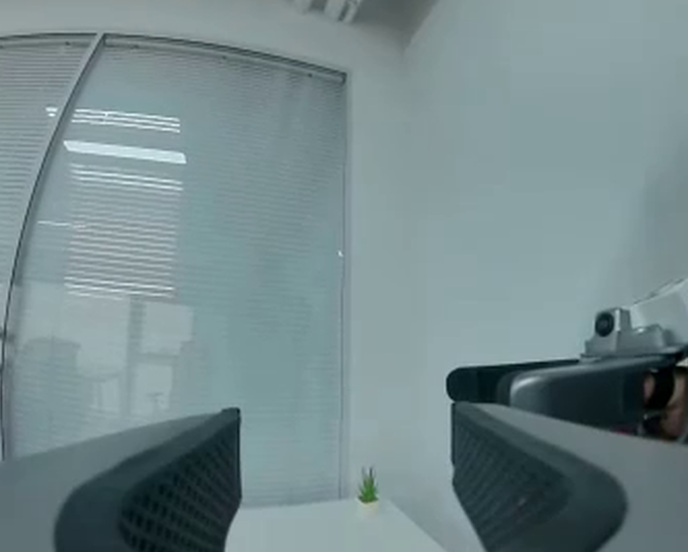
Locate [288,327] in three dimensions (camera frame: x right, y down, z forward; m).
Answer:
(-0.180, 0.168, 0.993)

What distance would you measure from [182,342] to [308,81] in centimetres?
112.8

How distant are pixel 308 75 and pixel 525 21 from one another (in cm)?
87.6

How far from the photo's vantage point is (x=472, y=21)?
86.7 centimetres

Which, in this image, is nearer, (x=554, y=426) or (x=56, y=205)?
(x=554, y=426)

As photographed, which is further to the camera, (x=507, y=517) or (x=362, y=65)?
(x=362, y=65)

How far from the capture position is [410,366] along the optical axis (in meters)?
1.057

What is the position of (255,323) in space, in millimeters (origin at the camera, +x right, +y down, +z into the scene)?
(-280, 152, 963)

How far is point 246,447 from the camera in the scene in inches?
35.03

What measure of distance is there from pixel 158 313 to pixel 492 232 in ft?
3.274

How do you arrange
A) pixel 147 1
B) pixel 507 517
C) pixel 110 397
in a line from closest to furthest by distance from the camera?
pixel 507 517 < pixel 110 397 < pixel 147 1

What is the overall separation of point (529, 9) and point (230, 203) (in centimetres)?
111.7

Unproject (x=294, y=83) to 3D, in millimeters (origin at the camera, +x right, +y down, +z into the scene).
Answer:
(-210, -804, 1158)

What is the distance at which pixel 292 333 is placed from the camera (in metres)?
0.993

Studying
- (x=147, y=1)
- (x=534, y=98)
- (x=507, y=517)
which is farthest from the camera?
(x=147, y=1)

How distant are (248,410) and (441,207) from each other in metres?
0.901

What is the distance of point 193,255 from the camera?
936 mm

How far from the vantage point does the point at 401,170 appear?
1.201 m

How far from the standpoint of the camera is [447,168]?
38.74 inches

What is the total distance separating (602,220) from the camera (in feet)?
1.638

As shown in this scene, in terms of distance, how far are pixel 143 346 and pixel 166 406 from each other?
7.61 inches

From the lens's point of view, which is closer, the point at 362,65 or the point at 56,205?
the point at 56,205

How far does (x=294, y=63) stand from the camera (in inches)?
45.23
